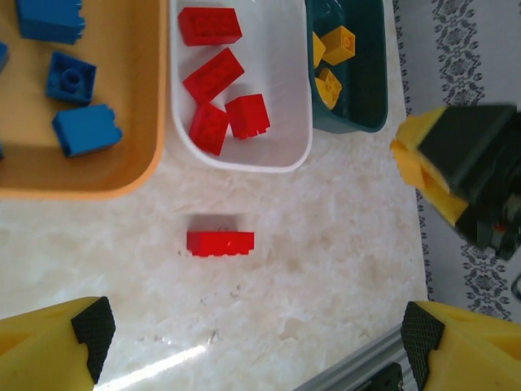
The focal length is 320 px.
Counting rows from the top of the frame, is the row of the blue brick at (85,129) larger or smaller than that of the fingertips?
smaller
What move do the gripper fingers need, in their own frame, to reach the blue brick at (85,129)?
13.4 centimetres left; 1.1 centimetres up; 17.5 centimetres forward
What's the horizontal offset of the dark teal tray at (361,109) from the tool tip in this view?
15.5 centimetres right
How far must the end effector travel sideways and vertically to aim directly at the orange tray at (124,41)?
12.6 centimetres left; 7.4 centimetres up
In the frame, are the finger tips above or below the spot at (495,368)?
above
